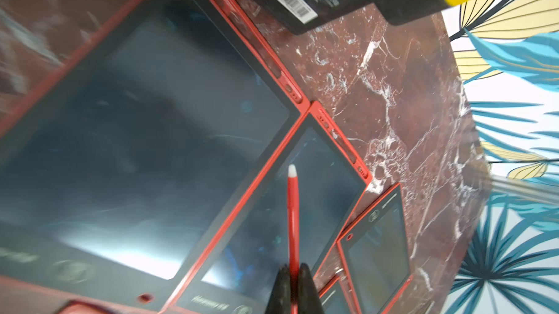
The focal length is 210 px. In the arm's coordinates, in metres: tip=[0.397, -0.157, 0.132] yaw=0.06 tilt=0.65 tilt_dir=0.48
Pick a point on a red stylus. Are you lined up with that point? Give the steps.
Red stylus: pixel (293, 214)
Where the gripper would land, going straight down: (222, 193)
Error right in the picture ≈ -0.005 m (as if seen from straight overhead; perspective puts the point's pixel right of the landing spot)
Error up in the picture ≈ 0.032 m (as if seen from straight overhead; perspective puts the point's pixel below the landing spot)
Picture right, in the arm's axes = (cos(yaw), sin(yaw)) = (cos(0.06), sin(0.06)) = (0.998, 0.060)
Picture up, in the arm's axes = (-sin(yaw), cos(yaw)) = (-0.060, 0.998)
Move = error right × picture right + error up × picture up = -0.005 × (0.998, 0.060) + 0.032 × (-0.060, 0.998) = (-0.007, 0.032) m
New position = tip + move = (0.397, -0.157) + (-0.007, 0.032) = (0.390, -0.125) m
Distance to move = √((-0.007)² + 0.032²) = 0.033 m
Lined up (within 0.02 m)? 0.033 ≥ 0.02, so no
